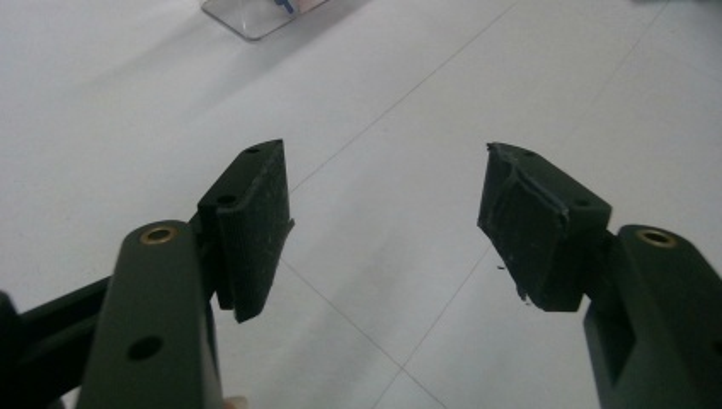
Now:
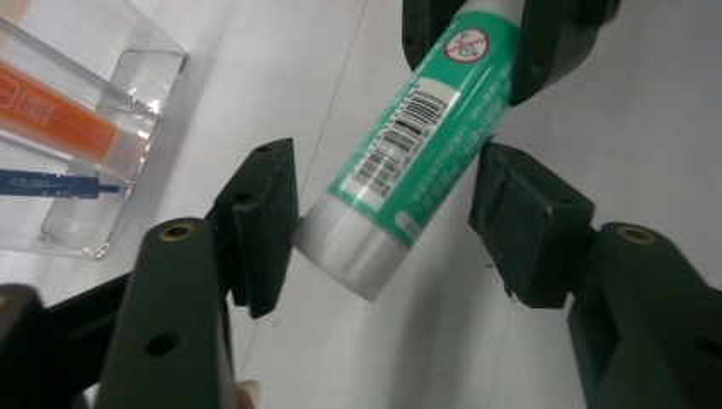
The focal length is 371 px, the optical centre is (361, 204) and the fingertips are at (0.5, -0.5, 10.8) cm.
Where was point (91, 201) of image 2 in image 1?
[266, 5]
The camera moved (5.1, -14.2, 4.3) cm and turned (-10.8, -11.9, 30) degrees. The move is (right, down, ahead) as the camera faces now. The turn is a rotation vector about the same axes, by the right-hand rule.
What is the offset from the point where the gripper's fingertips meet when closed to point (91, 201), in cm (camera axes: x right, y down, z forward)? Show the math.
In image 1: (266, 5)
Lens distortion: small
With the camera's turn undone = (266, 5) rotated by (10.8, 11.9, -30) degrees = (228, -15)
Disparity in y = -15 − 201 = -216 px
Pixels from centre = -15 − 204 = -219 px
Depth = (focal length × move down − pixels from centre × move ahead) ÷ disparity = (371 × (-14.2) − (-219) × 4.3) ÷ (-216) = (-5268.2 − (-941.7)) ÷ (-216) = -4326.5 ÷ (-216) = 20.0 cm
Right of the camera = (x − centre x) × depth ÷ focal length = (91 − 361) × 20.0 ÷ 371 = -14.6 cm
Down from the camera = (y − centre y) × depth ÷ focal length = (201 − 204) × 20.0 ÷ 371 = -0.2 cm
From the fingertips = (right, down, depth) − fingertips = (-14.6, -0.2, 20.0) − (0.5, -0.5, 10.8) = (-15.1, 0.3, 9.2) cm
Between the fingers? no
